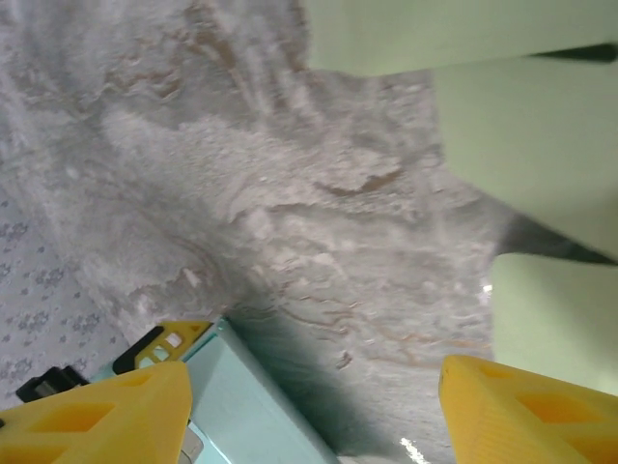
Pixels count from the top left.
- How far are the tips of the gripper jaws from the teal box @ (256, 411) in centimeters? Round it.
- around 13 centimetres
